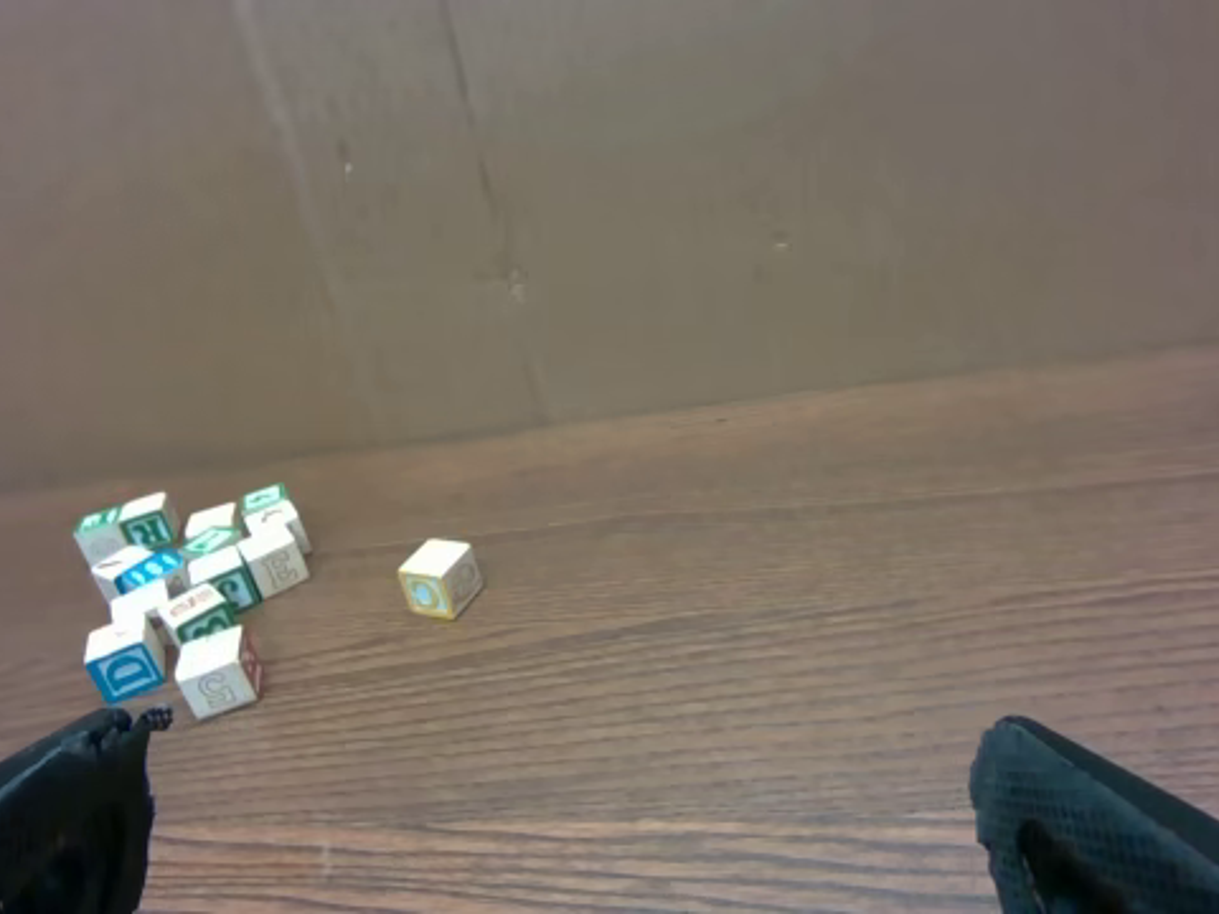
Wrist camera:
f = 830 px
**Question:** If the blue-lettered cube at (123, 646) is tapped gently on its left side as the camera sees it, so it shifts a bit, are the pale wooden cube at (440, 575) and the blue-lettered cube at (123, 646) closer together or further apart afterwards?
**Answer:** Closer together

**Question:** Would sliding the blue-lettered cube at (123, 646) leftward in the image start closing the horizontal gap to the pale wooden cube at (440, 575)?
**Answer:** No

